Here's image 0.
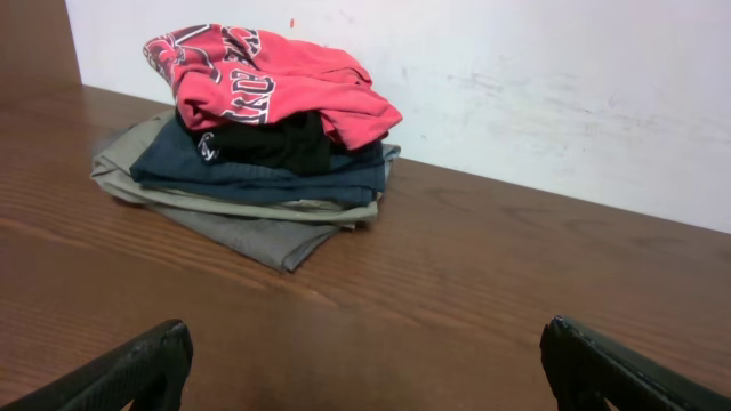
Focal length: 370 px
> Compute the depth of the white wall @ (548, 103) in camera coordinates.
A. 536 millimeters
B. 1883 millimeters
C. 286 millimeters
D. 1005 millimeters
A
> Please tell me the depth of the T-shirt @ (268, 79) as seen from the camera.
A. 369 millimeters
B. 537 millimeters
A
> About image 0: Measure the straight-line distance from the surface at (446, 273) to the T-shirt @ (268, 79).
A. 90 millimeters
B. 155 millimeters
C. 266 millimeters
C
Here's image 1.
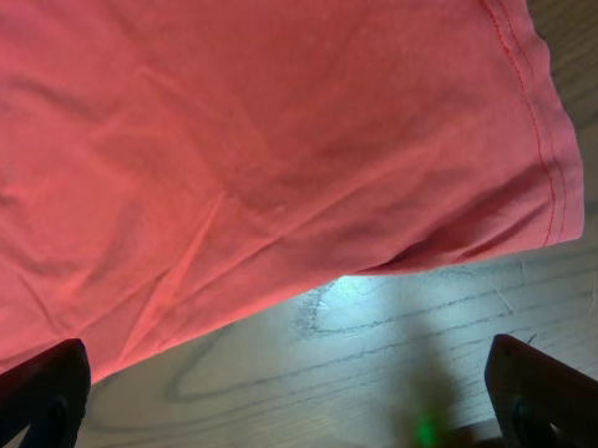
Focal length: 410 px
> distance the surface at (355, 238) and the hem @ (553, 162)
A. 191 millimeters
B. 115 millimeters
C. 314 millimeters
B
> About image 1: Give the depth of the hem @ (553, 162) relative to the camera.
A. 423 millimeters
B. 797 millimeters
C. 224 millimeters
C
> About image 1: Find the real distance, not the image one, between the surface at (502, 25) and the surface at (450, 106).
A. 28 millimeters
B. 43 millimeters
B
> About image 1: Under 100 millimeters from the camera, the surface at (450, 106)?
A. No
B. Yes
A
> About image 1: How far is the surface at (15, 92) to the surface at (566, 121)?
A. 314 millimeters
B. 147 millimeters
A
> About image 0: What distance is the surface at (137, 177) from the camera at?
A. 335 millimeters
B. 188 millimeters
A
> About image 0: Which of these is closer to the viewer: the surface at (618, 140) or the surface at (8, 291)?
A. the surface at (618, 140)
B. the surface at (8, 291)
B
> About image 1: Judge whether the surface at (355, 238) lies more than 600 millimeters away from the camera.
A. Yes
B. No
B
